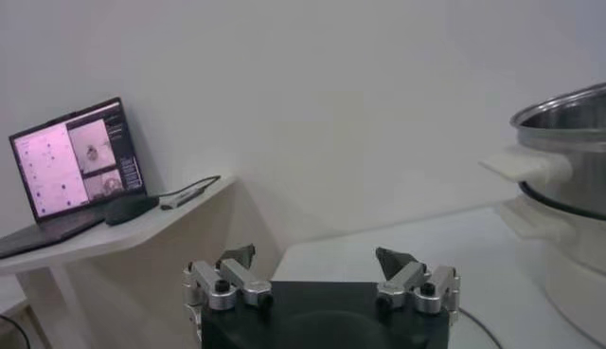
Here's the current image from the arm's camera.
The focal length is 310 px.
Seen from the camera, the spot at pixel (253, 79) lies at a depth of 27 inches.
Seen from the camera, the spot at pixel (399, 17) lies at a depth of 24 inches.
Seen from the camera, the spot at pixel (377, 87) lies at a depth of 26 inches.
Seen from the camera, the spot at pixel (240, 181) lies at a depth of 30 inches.
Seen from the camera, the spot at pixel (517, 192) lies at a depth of 25 inches.
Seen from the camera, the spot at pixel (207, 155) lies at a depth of 30 inches.
